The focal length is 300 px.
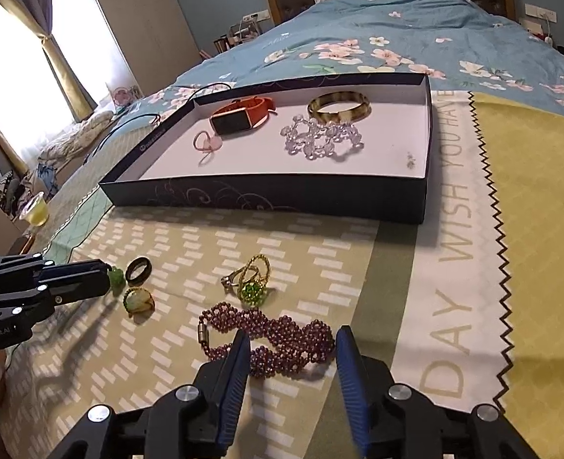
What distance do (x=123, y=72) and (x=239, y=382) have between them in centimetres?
279.4

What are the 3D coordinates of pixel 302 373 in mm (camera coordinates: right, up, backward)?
(9, -62, -119)

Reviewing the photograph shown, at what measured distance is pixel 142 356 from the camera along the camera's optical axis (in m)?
0.148

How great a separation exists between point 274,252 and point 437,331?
100 millimetres

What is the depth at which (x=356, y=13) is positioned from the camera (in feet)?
4.197

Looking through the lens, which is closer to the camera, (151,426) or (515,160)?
(151,426)

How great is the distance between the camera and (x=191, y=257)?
0.638 feet

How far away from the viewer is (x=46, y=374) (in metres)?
0.153

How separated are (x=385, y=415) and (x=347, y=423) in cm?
4.3

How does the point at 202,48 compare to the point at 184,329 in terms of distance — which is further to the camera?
the point at 202,48

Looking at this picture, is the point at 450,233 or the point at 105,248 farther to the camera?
the point at 105,248

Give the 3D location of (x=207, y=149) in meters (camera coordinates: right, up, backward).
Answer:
(-0.076, 0.083, -0.295)

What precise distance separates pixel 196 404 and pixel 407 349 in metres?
0.089

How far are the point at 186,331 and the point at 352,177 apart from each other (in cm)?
12.3

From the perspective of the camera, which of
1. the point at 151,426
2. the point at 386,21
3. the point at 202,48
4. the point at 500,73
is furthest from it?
the point at 202,48

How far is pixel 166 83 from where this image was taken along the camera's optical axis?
7.790 feet

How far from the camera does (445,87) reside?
453 millimetres

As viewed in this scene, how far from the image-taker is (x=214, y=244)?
0.647ft

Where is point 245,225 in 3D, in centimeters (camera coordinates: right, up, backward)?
(-2.4, 0.3, -20.0)

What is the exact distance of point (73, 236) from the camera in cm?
27.9

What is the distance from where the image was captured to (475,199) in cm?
16.0

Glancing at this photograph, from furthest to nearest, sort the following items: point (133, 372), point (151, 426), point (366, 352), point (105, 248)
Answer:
point (105, 248), point (133, 372), point (366, 352), point (151, 426)

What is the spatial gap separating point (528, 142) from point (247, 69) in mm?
980
